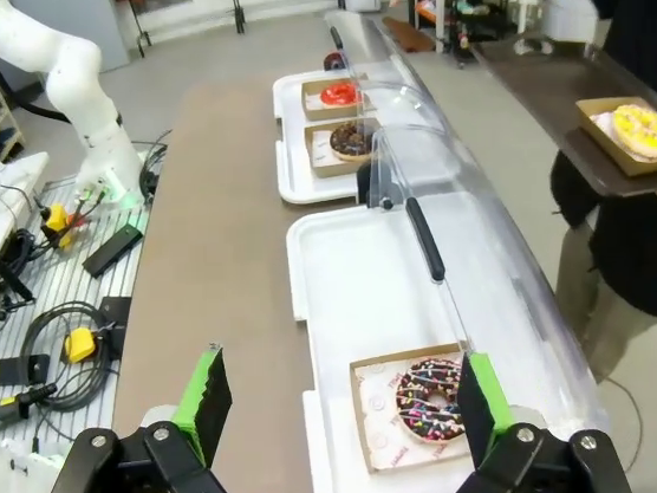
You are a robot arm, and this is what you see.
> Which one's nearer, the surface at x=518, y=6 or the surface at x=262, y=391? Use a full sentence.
Weighing the surface at x=518, y=6 against the surface at x=262, y=391 for camera distance, the nearer is the surface at x=262, y=391.
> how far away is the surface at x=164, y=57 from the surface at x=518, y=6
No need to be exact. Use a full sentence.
The 3D distance between the surface at x=518, y=6 and the surface at x=164, y=57 comes to 310 centimetres.
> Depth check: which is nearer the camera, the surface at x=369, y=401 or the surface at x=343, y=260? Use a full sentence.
Looking at the surface at x=369, y=401 and the surface at x=343, y=260, the camera sits closer to the surface at x=369, y=401.
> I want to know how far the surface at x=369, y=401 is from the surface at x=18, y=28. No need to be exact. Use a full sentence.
The direct distance between the surface at x=369, y=401 and the surface at x=18, y=28 works out to 96 centimetres.
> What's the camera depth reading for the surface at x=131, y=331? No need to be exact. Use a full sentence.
The distance between the camera and the surface at x=131, y=331 comes out to 57 centimetres.
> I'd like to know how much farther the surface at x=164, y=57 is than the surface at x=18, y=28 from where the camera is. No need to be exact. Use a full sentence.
From the viewpoint, the surface at x=164, y=57 is farther than the surface at x=18, y=28 by approximately 292 centimetres.
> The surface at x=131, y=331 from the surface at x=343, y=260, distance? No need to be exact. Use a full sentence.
Taking depth into account, the surface at x=131, y=331 and the surface at x=343, y=260 are 33 centimetres apart.
